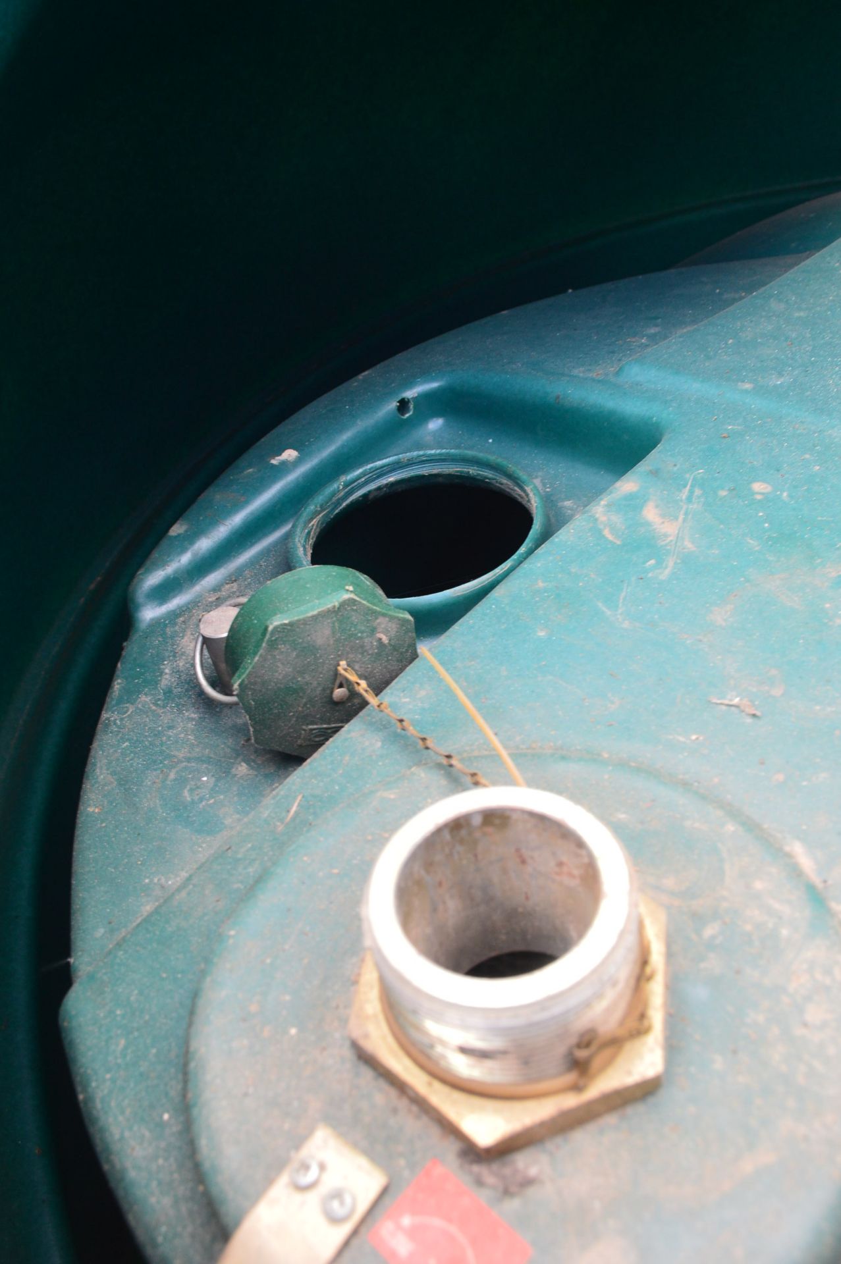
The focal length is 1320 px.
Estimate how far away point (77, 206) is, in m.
0.595
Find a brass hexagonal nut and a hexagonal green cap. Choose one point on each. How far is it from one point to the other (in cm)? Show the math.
Brass hexagonal nut: at (523, 1111), depth ~ 32.6 cm
Hexagonal green cap: at (311, 652), depth ~ 46.2 cm
Gap in the image plane ~ 12.8 cm
Depth gap = 46.2 - 32.6 = 13.6 cm
Total distance = sqrt(gap in the image plane**2 + depth gap**2) = sqrt(12.8**2 + 13.6**2) = 18.7 cm
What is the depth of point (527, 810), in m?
0.339
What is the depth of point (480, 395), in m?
0.633
